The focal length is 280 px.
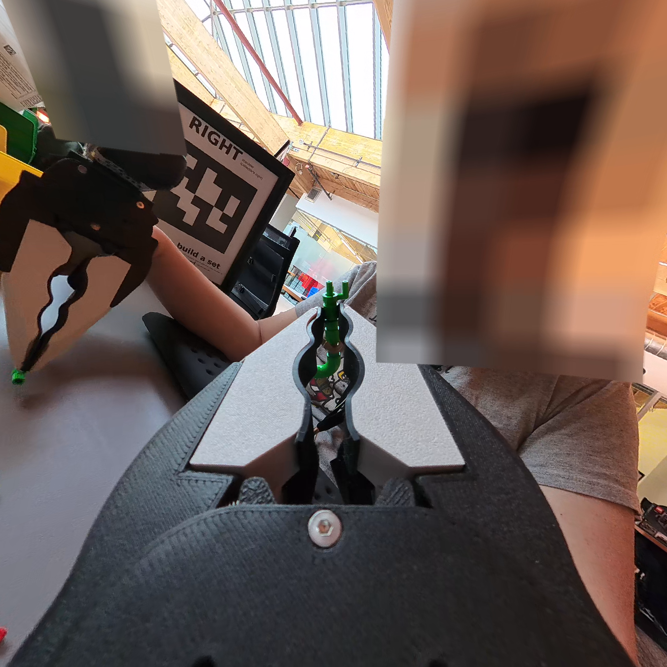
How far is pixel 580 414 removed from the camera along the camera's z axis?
285mm

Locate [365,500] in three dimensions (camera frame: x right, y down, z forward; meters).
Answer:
(0.034, 0.175, 0.293)

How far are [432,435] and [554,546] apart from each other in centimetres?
2.8

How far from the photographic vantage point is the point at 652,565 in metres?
2.538

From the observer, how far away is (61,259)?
20.2cm

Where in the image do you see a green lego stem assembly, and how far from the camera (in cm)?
(332,317), 14.3 cm

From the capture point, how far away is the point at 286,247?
1438 millimetres

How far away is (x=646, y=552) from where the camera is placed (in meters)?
2.583

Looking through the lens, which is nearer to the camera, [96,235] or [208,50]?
[96,235]

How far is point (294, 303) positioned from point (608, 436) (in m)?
4.463

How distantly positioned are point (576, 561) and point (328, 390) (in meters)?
0.290

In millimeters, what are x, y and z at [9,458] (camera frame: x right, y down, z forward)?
(-178, 69, 154)

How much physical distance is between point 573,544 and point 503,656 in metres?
0.290

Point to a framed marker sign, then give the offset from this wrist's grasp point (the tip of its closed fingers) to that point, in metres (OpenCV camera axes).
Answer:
(216, 202), offset (-0.233, -0.248, 0.406)

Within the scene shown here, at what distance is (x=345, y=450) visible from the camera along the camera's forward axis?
78mm

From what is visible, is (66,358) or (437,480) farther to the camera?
(66,358)

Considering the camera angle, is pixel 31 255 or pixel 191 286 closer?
pixel 31 255

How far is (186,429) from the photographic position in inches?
2.87

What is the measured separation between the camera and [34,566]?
0.125 meters
